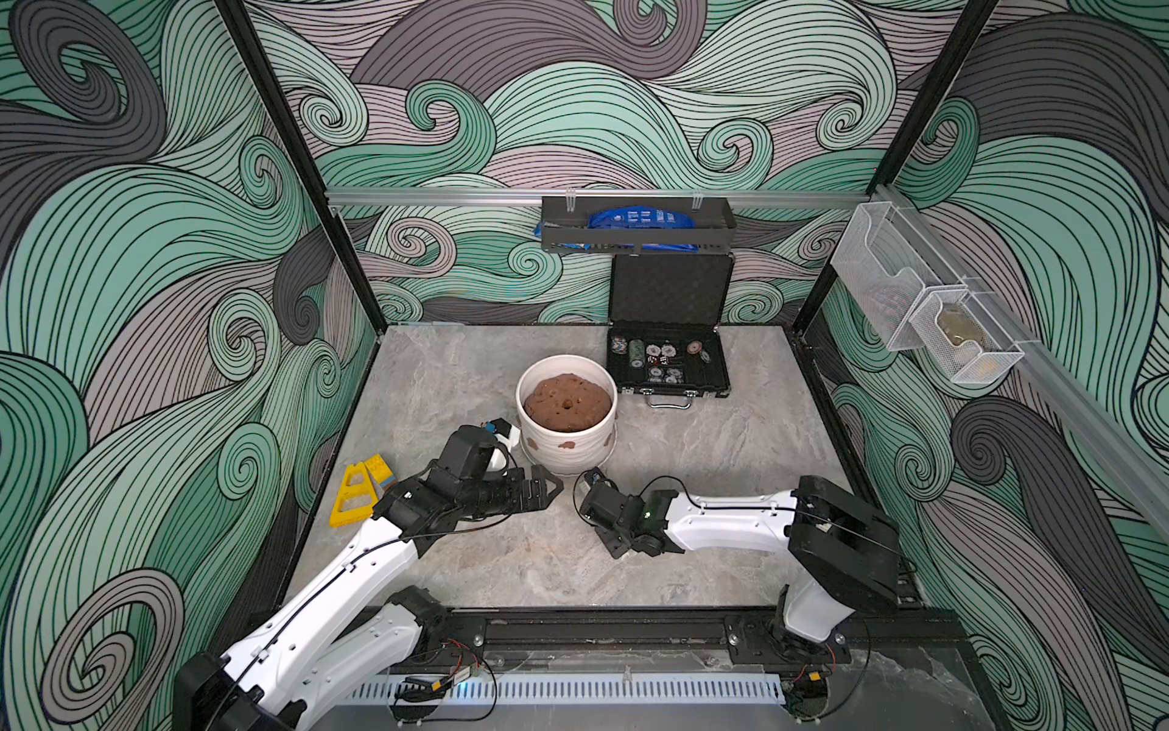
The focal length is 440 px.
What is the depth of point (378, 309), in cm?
122.1
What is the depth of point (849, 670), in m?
0.719
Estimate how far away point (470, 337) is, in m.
1.210
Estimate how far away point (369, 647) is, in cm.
55.6
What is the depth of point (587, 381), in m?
0.980
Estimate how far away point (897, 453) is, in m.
0.918
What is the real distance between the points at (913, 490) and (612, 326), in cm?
74.0
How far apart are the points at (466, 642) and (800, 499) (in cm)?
59.2
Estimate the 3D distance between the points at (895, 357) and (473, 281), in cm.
98.9
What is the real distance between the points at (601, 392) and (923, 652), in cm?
70.1
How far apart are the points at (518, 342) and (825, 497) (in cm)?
86.2
